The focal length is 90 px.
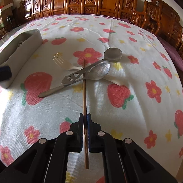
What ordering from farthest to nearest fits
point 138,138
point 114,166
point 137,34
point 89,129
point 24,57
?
1. point 137,34
2. point 24,57
3. point 138,138
4. point 89,129
5. point 114,166

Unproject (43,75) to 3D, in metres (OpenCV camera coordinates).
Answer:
(-0.102, -0.035, 0.164)

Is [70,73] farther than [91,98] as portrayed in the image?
Yes

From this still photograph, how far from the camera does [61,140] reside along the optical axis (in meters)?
0.065

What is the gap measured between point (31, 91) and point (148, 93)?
0.246 metres

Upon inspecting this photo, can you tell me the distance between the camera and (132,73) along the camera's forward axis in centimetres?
18.2

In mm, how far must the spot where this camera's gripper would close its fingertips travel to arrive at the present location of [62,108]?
42

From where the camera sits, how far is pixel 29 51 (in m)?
0.183

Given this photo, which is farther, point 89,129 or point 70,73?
point 70,73

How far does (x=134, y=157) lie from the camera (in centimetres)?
4.6

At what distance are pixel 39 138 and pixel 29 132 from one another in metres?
0.024

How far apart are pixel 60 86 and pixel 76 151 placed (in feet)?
0.395

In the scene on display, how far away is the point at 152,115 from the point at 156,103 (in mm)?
32

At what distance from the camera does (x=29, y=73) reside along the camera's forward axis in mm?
166

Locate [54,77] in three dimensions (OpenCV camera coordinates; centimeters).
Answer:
(-7.4, -2.8, 16.2)

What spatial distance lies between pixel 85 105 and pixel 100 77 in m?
0.060

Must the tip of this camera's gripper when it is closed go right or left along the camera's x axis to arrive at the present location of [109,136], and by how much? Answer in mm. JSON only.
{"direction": "right", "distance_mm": 26}

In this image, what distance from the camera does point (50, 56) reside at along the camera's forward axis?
0.632 ft

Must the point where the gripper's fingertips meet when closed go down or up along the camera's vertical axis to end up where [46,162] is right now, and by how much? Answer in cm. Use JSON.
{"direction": "down", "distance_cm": 1.7}

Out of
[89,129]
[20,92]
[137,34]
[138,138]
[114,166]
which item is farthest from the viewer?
[137,34]

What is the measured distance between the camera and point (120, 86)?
6.41 inches

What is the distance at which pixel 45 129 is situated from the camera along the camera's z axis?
0.117 m

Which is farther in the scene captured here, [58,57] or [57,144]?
[58,57]

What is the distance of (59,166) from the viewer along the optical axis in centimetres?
3.8

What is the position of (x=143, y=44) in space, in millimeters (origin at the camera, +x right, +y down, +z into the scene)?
(213, -188, 264)

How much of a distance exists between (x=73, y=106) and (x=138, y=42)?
1.093 feet

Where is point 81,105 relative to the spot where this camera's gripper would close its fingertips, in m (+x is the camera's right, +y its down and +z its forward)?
(-0.007, -0.019, 0.013)
